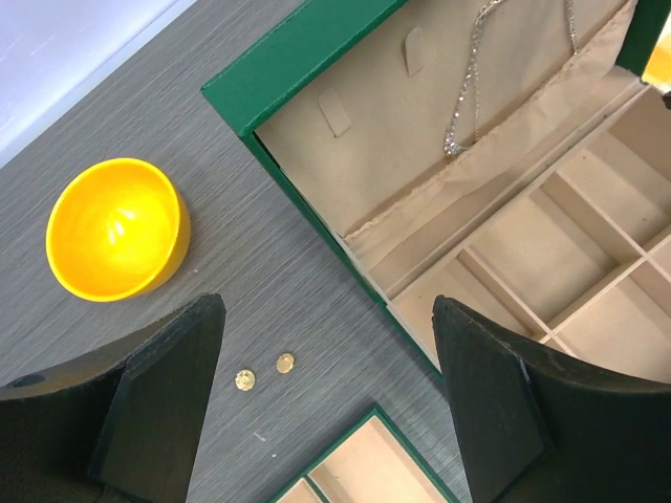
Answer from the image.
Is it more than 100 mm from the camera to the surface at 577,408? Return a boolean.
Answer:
False
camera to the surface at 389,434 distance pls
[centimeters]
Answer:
29.4 cm.
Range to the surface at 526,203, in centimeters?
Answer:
31.2 cm.
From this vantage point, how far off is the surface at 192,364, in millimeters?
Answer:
116 mm.
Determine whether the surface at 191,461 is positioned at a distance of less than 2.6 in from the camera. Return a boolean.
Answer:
False
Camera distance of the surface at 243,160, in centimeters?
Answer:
36.5 cm.
